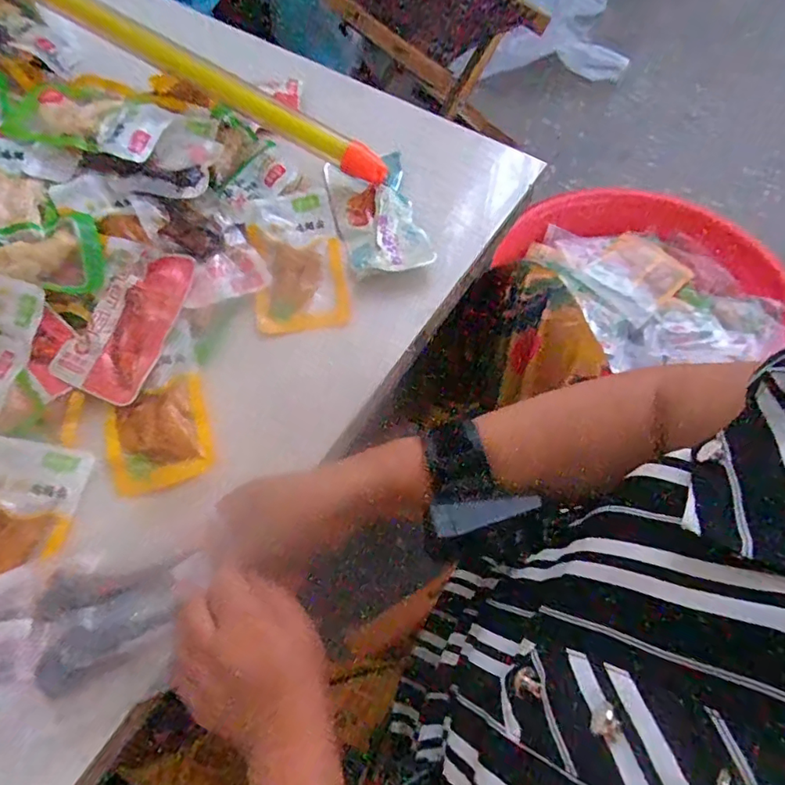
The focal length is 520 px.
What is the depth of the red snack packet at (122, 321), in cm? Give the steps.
Endpoints: (174, 254), (93, 397)
Physical size: about 13.8 cm
Size in the image = sqrt((174 - 93)^2 + (397 - 254)^2) = 164 px
Depth = focal length * physical size / size in the image = 520 * 13.8 / 164 = 43.8 cm
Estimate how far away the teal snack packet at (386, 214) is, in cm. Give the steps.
Endpoints: (385, 154), (424, 266)
Physical size: about 11.4 cm
Size in the image = sqrt((424 - 385)^2 + (266 - 154)^2) = 119 px
Depth = focal length * physical size / size in the image = 520 * 11.4 / 119 = 49.8 cm
